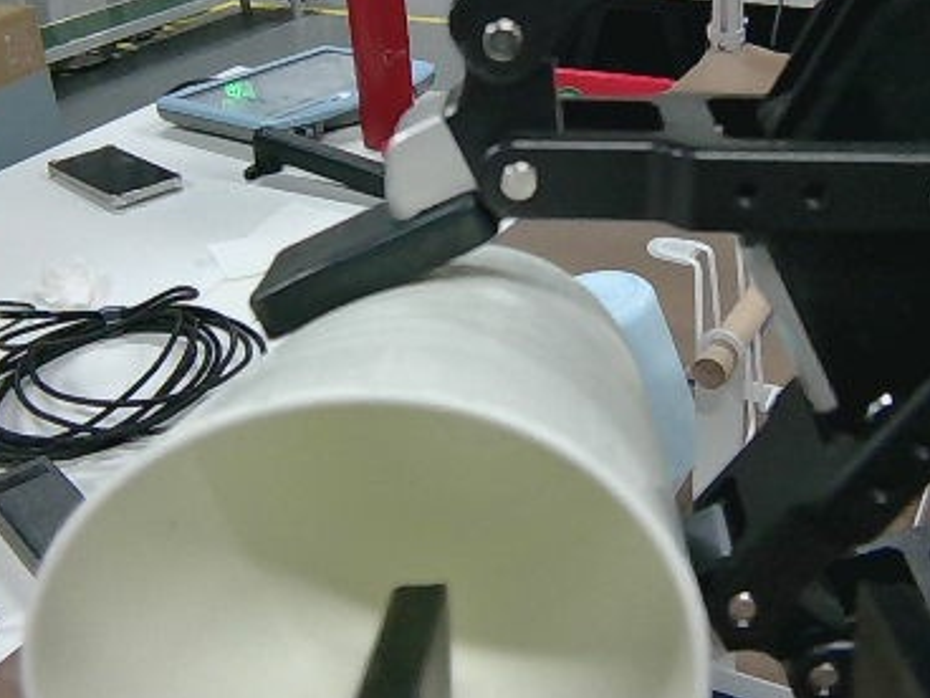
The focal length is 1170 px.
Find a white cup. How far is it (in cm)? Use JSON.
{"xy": [350, 494], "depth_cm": 17.0}
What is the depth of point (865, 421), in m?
0.174
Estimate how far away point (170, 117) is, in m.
1.424
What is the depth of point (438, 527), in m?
0.174
